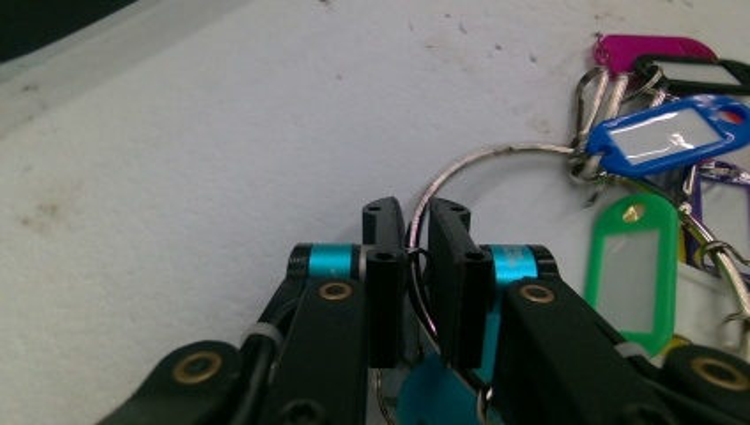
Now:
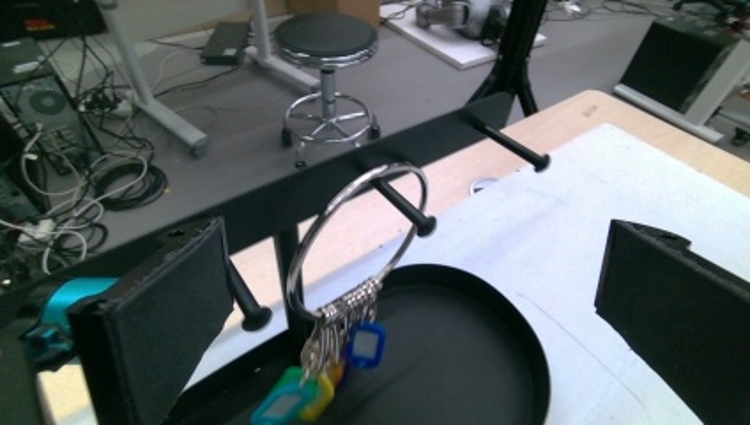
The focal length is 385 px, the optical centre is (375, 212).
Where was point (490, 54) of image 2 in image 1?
out of view
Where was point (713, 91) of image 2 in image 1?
out of view
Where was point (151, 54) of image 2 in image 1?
out of view
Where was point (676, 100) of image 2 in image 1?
out of view
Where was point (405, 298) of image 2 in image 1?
out of view
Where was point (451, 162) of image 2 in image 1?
out of view
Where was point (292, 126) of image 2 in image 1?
out of view
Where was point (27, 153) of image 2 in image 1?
out of view
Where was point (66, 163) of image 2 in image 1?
out of view
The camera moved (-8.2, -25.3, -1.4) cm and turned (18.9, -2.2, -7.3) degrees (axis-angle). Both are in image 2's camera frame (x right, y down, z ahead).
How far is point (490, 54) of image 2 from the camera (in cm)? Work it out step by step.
In image 1: out of view, so can't triangulate
Depth ≈ 207.0 cm
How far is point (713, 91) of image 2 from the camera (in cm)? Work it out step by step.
In image 1: out of view, so can't triangulate
Depth ≈ 159.1 cm
